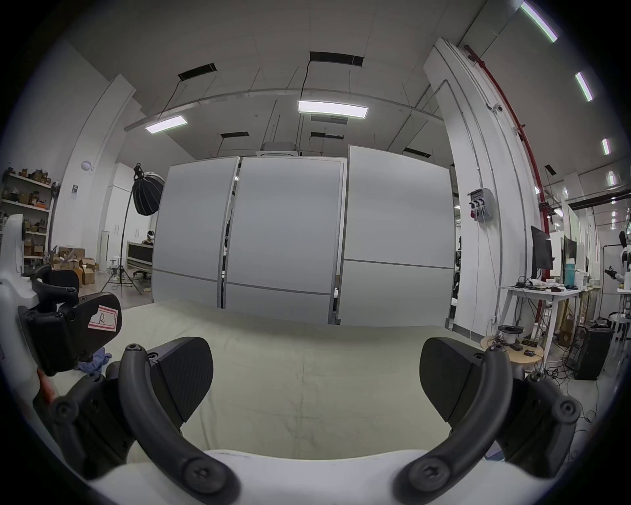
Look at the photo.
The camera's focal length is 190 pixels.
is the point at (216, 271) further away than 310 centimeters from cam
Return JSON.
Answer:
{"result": false}
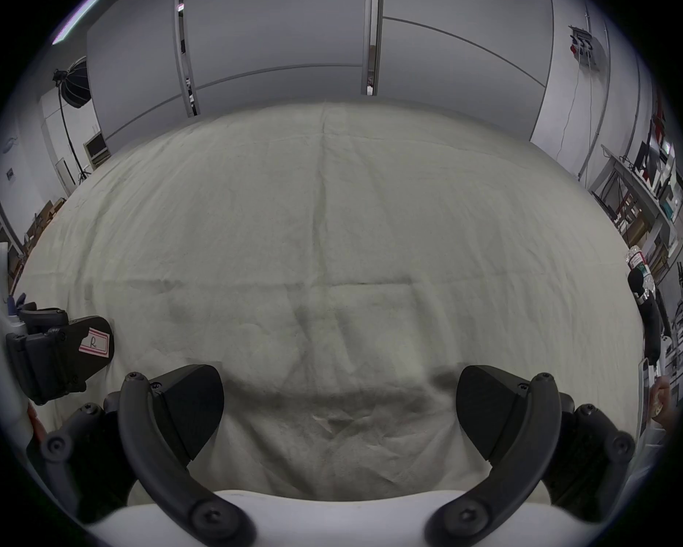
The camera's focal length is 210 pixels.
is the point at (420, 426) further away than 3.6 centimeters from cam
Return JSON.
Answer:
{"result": true}
